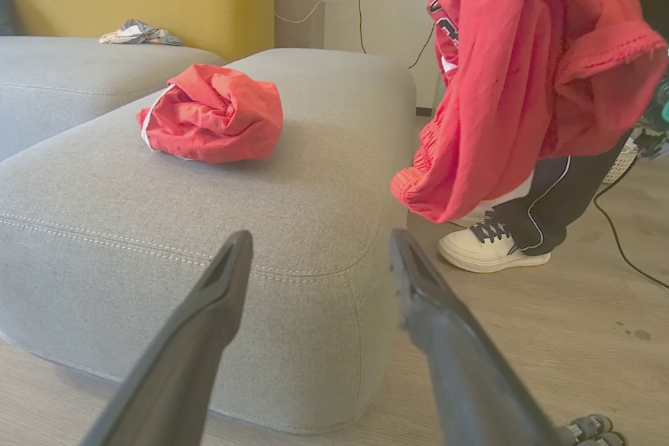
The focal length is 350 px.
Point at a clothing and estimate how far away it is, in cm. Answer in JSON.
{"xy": [210, 122], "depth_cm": 37.4}
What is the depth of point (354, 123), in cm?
56.9
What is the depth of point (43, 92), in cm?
77.4
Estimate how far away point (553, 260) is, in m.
0.881
